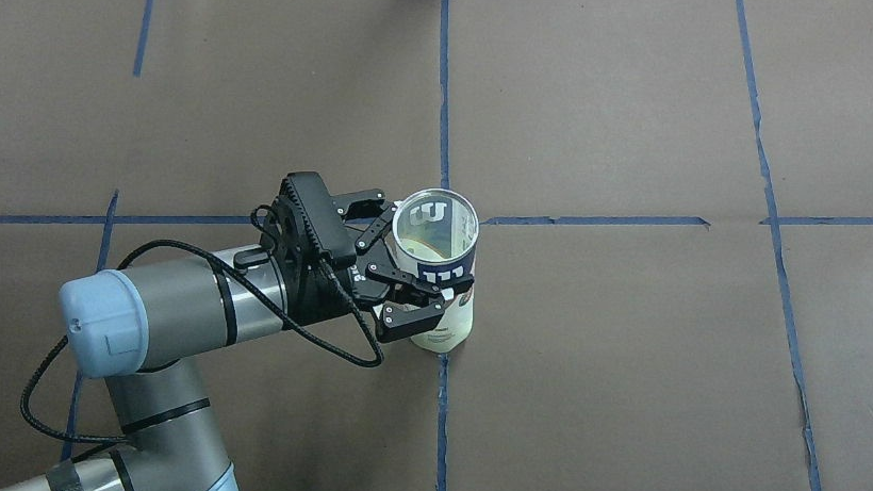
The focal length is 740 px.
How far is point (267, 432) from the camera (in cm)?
80.3
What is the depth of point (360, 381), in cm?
82.6
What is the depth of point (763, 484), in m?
0.790
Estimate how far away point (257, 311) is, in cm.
57.6
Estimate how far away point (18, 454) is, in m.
0.793
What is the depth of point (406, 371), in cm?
82.8
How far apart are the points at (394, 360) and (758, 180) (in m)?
0.502
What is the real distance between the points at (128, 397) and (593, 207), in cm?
55.8
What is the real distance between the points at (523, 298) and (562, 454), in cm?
18.3
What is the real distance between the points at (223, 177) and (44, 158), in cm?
22.8
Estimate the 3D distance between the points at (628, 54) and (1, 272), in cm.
82.1
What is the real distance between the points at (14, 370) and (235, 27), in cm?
51.3
